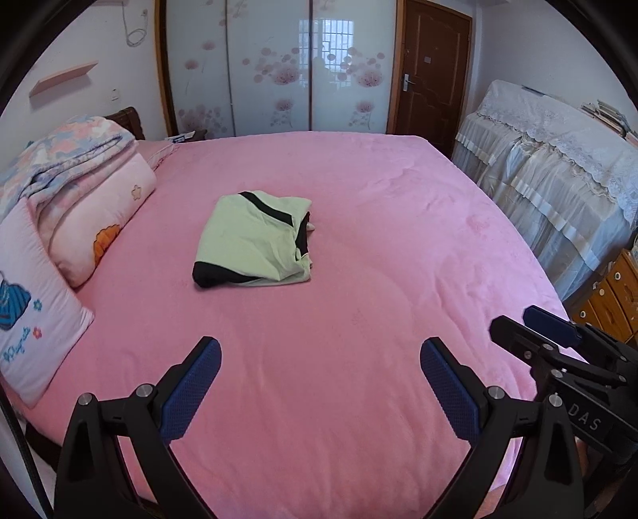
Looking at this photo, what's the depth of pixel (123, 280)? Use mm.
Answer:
536mm
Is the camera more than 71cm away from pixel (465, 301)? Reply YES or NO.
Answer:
NO
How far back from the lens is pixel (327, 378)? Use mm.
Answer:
392mm
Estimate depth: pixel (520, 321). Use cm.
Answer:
44.3cm
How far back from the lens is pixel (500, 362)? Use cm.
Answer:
38.4cm
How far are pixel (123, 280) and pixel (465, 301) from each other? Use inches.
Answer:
35.4in
